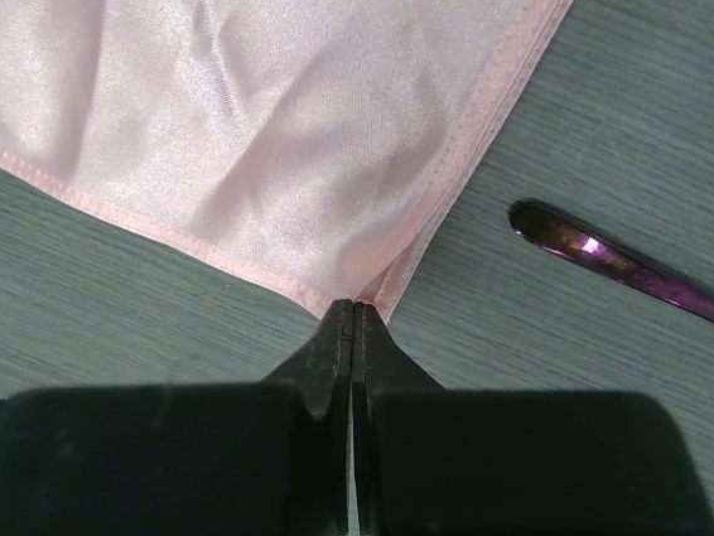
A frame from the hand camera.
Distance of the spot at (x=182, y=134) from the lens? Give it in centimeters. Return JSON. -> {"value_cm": 15}
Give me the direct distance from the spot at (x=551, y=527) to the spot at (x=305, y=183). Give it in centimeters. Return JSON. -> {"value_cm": 13}
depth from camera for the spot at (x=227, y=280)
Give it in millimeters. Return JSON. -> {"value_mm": 177}
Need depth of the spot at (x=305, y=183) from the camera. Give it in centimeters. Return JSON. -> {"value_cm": 15}
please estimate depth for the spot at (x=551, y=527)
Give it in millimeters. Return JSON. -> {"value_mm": 30}
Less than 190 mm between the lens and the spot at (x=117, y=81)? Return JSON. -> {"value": true}
